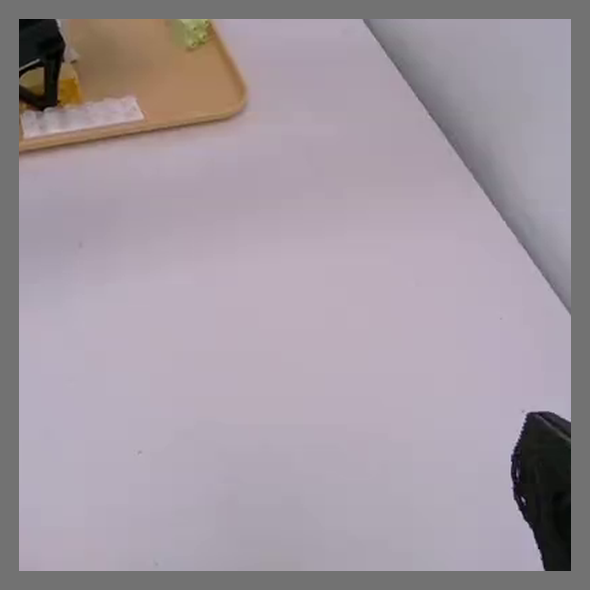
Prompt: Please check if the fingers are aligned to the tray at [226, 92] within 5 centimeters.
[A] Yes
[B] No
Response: [A] Yes

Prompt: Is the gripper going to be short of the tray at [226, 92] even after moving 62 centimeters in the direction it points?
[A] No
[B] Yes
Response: [A] No

